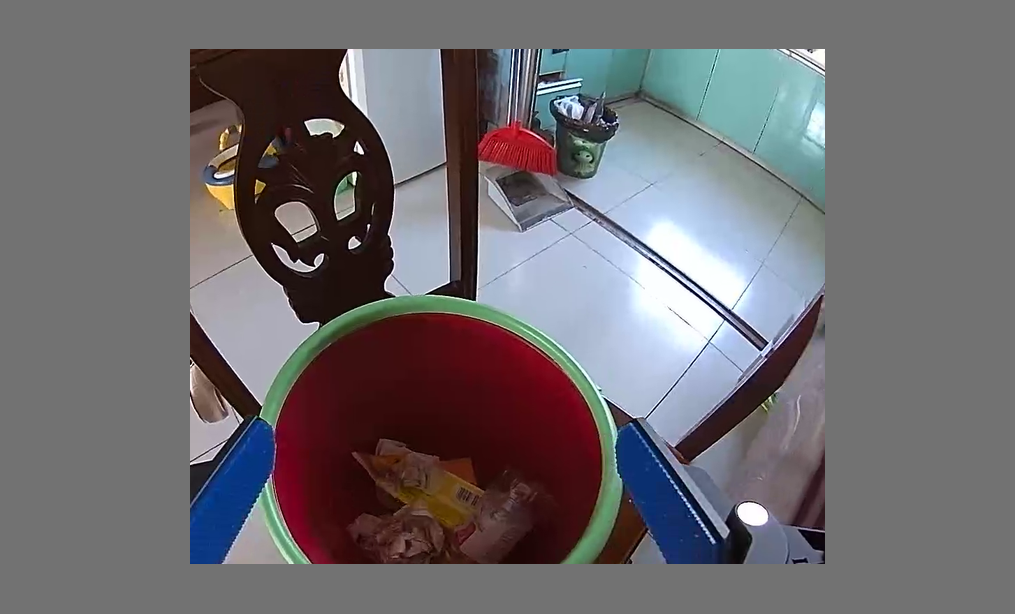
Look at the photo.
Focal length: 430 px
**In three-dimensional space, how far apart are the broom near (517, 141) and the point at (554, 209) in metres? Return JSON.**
{"estimate_m": 0.28}

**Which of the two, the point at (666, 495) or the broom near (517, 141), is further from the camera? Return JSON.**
{"estimate": "broom near (517, 141)"}

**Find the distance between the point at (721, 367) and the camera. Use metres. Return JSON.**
{"estimate_m": 1.20}

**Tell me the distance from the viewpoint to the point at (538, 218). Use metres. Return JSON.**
{"estimate_m": 1.51}

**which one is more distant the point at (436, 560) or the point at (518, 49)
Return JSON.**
{"estimate": "point at (518, 49)"}

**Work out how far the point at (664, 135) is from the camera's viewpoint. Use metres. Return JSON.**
{"estimate_m": 2.17}

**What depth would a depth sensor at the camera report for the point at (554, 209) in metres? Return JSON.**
{"estimate_m": 1.56}

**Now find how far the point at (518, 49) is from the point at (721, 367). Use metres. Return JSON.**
{"estimate_m": 1.22}

